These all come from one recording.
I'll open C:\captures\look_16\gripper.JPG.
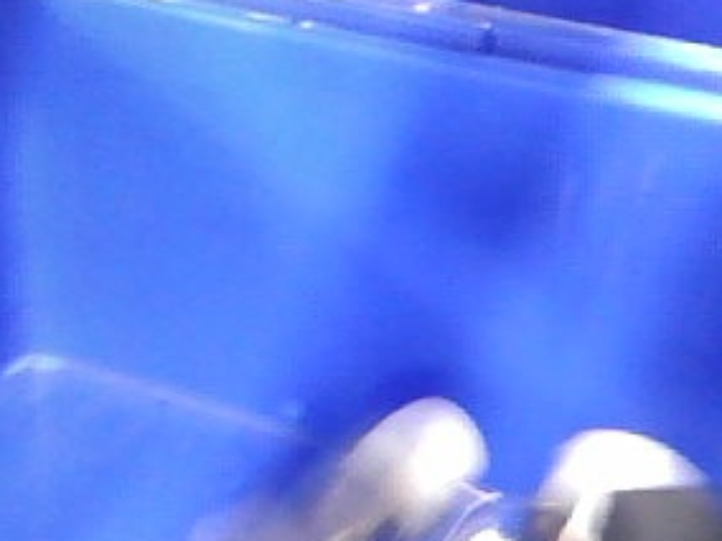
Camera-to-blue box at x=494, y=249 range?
16.6 inches
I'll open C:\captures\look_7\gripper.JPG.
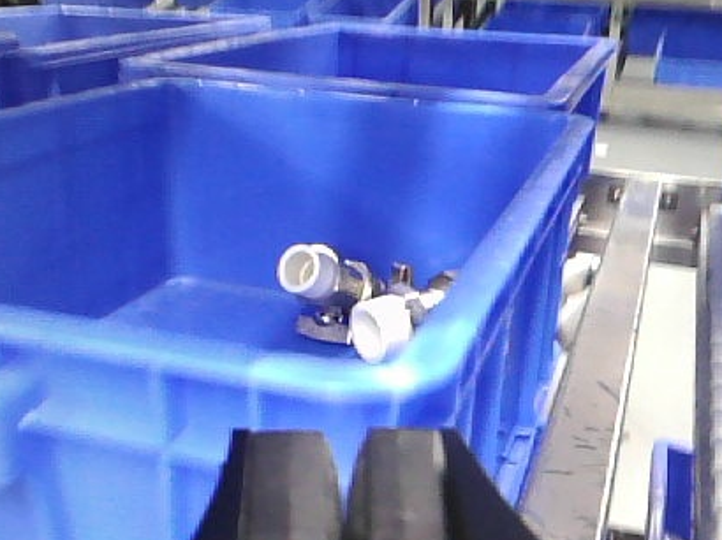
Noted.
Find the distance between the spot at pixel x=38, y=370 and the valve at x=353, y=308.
14.3 inches
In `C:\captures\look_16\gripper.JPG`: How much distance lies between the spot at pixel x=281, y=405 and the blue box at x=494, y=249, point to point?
4.3 inches
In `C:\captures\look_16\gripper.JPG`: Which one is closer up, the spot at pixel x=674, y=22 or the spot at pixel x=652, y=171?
The spot at pixel x=652, y=171
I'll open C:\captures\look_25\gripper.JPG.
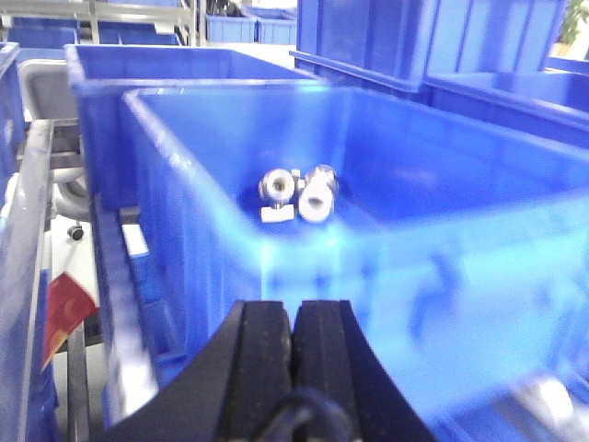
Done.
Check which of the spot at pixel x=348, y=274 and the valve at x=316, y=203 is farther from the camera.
The valve at x=316, y=203
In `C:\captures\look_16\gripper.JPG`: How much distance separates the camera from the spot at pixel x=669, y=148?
15.3 inches
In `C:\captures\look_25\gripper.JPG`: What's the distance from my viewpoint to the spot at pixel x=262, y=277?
8.1 inches
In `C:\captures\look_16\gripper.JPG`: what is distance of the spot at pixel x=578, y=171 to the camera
15.8 inches
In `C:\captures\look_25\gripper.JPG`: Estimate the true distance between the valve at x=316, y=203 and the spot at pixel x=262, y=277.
14.2 inches
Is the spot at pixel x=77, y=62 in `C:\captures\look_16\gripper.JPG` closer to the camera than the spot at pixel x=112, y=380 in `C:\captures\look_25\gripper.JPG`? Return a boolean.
False
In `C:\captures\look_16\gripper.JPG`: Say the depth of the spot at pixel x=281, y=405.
18.8 inches
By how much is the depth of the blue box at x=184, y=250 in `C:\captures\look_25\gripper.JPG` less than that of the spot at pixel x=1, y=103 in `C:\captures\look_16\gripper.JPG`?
4.2 inches
